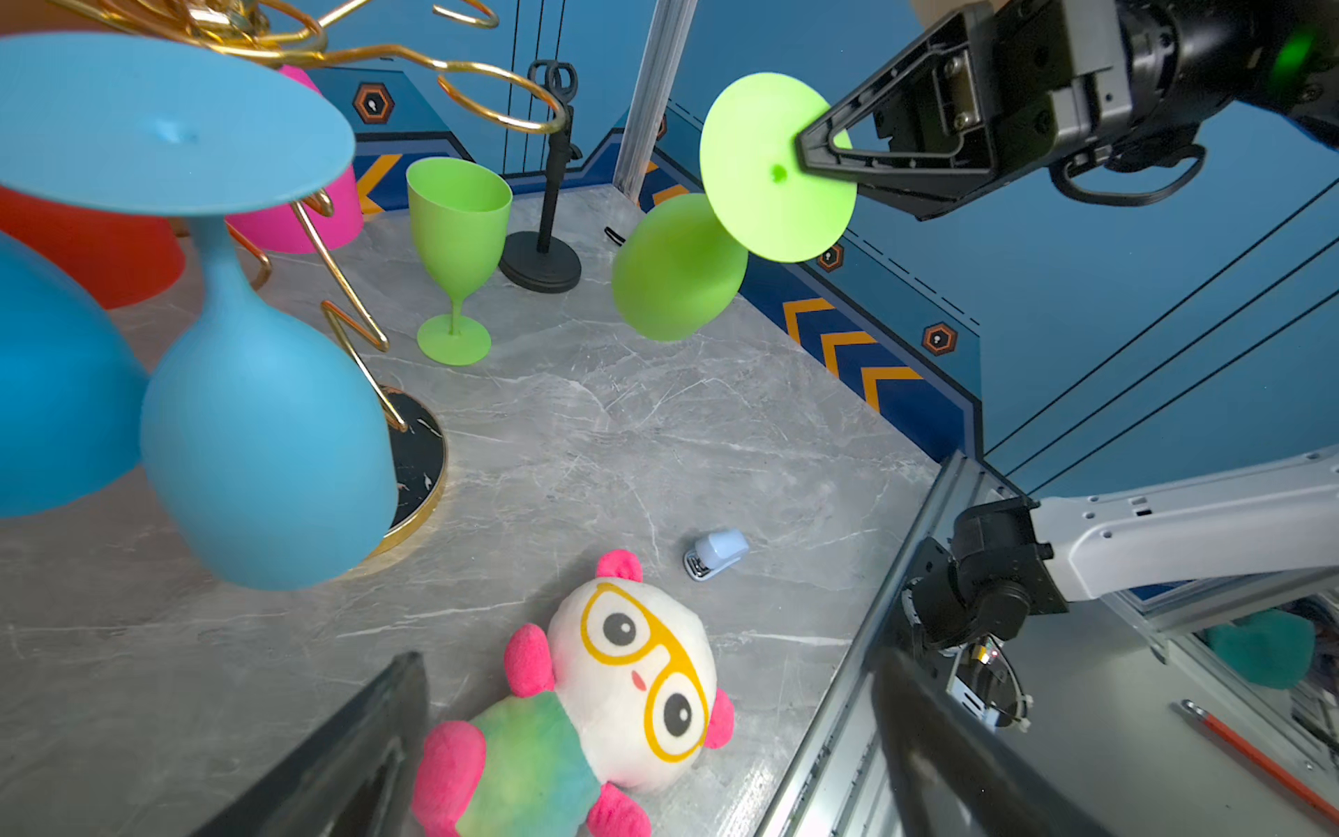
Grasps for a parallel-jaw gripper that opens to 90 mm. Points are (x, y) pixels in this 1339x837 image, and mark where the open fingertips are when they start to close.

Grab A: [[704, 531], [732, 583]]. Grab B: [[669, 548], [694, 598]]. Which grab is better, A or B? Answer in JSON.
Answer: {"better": "A", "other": "slips"}

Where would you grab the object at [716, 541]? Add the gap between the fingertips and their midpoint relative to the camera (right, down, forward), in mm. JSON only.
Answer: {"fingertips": [[703, 534], [728, 581]], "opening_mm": 46, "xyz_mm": [58, 129, 440]}

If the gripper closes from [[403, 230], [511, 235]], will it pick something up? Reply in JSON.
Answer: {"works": true}

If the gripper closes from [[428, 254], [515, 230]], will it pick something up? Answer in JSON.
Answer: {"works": true}

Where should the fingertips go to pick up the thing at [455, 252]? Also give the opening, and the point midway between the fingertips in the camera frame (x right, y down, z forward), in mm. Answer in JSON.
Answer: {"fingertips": [[399, 224], [506, 252]], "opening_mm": 85, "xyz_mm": [-169, -136, 399]}

